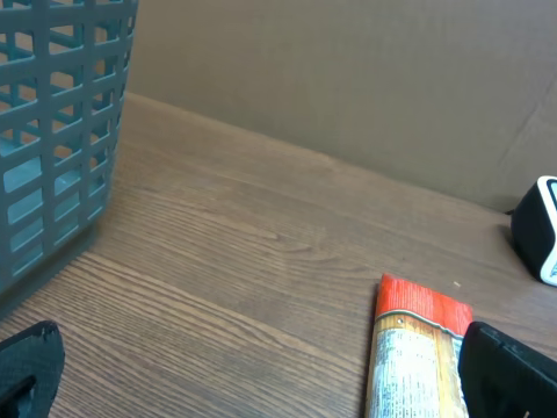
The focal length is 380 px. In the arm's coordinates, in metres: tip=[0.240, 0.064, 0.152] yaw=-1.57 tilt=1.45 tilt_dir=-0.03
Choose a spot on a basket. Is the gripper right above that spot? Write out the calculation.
Basket: pixel (5, 70)
Going straight down, the gripper lands: below the picture
Gap right in the picture ≈ -0.121 m
Gap up in the picture ≈ 0.118 m
Picture right, in the arm's axes = (cos(yaw), sin(yaw)) = (cos(-1.57), sin(-1.57)) = (0.001, -1.000)
Picture up, in the arm's axes = (-sin(yaw), cos(yaw)) = (1.000, 0.001)
Move = gap right × picture right + gap up × picture up = -0.121 × (0.001, -1.000) + 0.118 × (1.000, 0.001) = (0.118, 0.121) m
Target = tip + move = (0.240, 0.064) + (0.118, 0.121) = (0.358, 0.185) m
Distance to move = √(0.118² + 0.121²) = 0.169 m
Lined up (within 0.02 m)? 0.169 ≥ 0.02, so no
